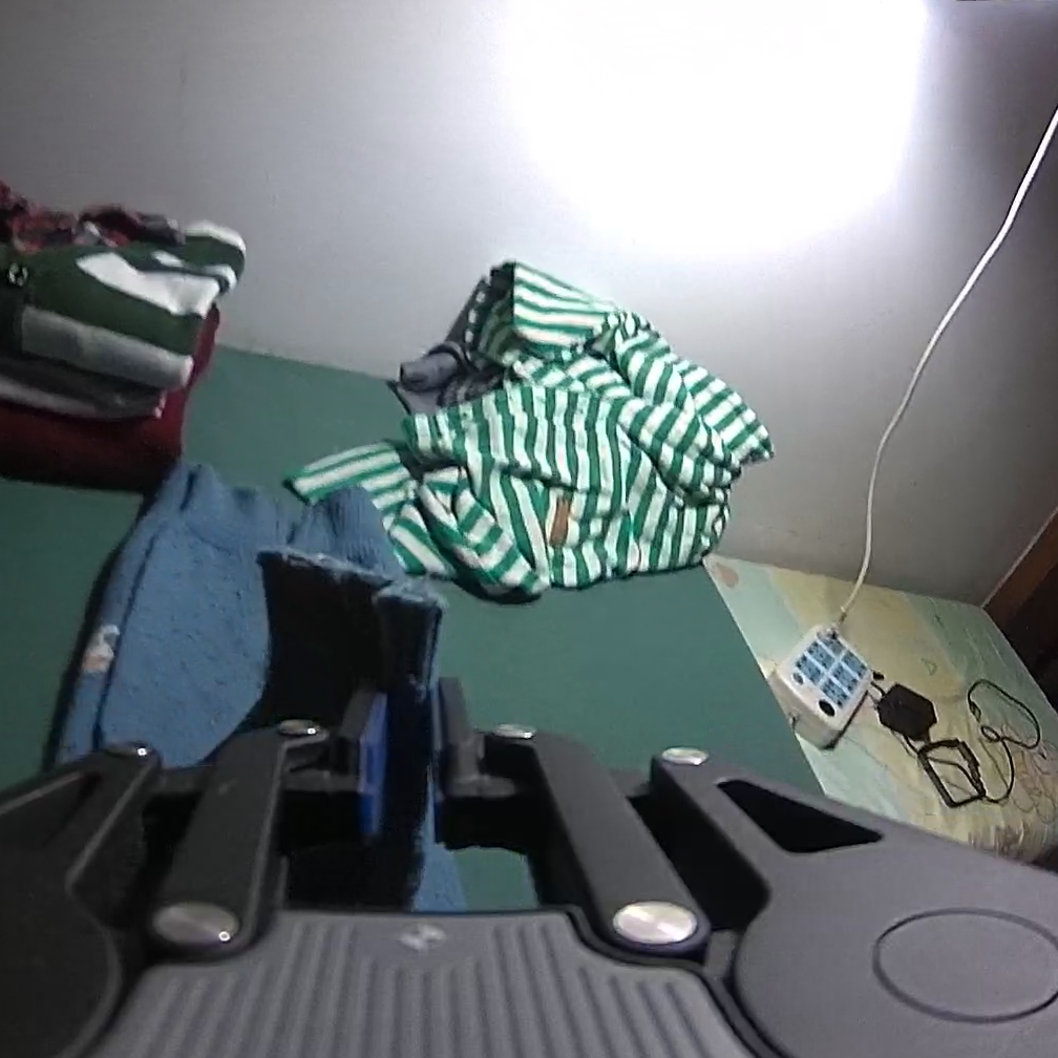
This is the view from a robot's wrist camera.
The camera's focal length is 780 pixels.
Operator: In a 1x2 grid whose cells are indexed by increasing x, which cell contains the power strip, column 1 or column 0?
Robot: Column 1.
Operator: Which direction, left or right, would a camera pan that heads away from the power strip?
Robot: Left.
